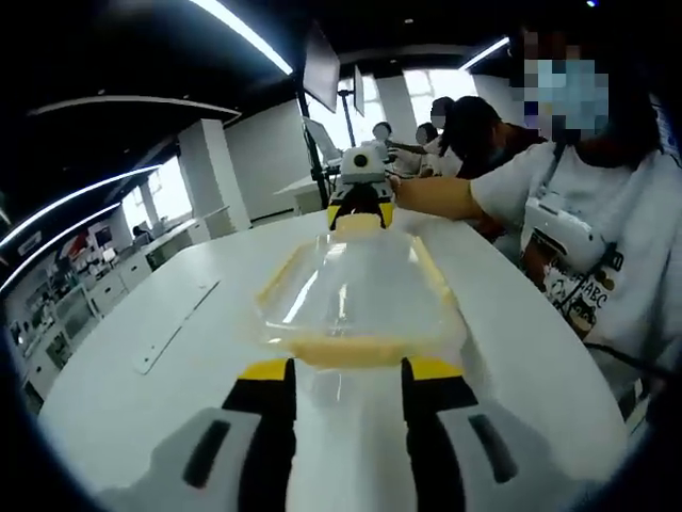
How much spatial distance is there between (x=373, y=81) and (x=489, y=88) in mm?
2809

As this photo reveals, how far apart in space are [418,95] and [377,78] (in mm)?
959

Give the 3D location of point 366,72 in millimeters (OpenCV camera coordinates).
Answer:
(446, -3933, 3654)

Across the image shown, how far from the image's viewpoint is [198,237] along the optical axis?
259.4cm

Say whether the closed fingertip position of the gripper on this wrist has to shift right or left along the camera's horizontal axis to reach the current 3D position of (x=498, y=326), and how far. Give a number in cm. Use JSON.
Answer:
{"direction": "right", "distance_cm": 16.5}

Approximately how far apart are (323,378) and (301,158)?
4.804m

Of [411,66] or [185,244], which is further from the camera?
[411,66]

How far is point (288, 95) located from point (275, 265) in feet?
15.773

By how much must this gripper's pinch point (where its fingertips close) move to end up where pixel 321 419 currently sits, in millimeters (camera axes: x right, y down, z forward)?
(-18, 92, 31)

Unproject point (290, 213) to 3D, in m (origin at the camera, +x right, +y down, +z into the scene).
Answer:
(-1.218, -0.906, 4.837)

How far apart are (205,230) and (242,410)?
11.031ft

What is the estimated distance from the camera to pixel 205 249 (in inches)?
32.46

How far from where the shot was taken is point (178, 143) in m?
3.607

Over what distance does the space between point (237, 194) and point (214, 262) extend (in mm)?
4199

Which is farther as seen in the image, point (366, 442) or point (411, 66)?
point (411, 66)

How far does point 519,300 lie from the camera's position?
208 millimetres

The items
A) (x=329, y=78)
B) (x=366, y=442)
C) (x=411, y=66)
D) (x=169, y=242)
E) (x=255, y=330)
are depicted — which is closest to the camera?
(x=366, y=442)

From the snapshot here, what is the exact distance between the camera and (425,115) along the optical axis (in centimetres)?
402.4

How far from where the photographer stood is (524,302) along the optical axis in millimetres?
202

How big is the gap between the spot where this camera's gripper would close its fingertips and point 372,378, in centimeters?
9.4

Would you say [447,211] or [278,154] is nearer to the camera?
[447,211]

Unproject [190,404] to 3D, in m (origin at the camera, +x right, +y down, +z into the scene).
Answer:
(-0.182, 0.176, 0.172)

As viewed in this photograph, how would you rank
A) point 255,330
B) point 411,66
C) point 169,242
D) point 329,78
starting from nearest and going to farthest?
point 255,330 → point 329,78 → point 169,242 → point 411,66

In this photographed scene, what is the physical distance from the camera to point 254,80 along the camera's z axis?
2758 millimetres

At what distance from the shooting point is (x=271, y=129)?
4.122m

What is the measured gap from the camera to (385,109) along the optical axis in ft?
13.337

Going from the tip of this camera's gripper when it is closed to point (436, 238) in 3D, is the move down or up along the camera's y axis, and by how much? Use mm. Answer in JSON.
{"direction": "up", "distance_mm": 82}
